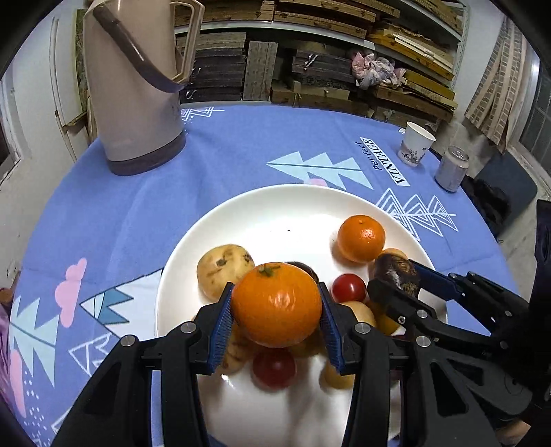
To reach the orange mandarin, which vertical direction in the picture must the white plate near 275,206 travel?

Down

Left or right: which way does the paper cup travel to reach the white plate near 275,206 in this shot?

Left

Which direction in the image, down or up, should the tall beige thermos be moved toward the spotted yellow fruit near 224,270?

Down

With the spotted yellow fruit near 224,270 as the destination, does the paper cup travel closer to the camera or farther from the camera?

Closer

Toward the paper cup in the image: is the orange mandarin moved up or down?

Up

Looking at the paper cup, would the orange mandarin have to come closer to the camera or go farther from it to end up there?

Farther

